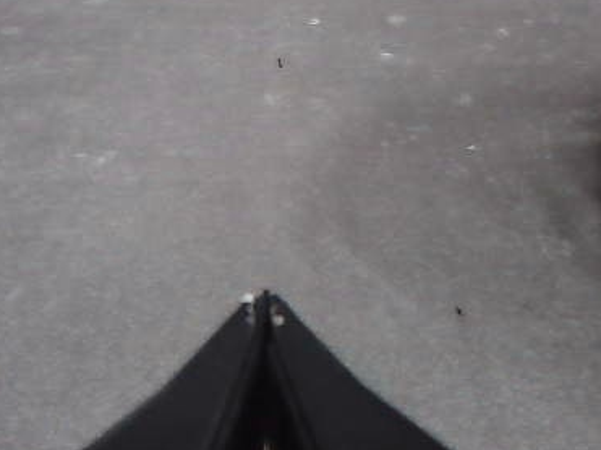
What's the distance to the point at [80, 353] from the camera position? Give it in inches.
11.5 in

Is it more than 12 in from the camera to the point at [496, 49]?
yes

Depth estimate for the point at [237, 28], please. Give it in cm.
56.4 cm

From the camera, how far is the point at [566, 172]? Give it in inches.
15.8 in

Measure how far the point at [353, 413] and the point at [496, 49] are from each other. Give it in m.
0.484 m

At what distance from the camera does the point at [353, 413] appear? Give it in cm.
9.1 cm

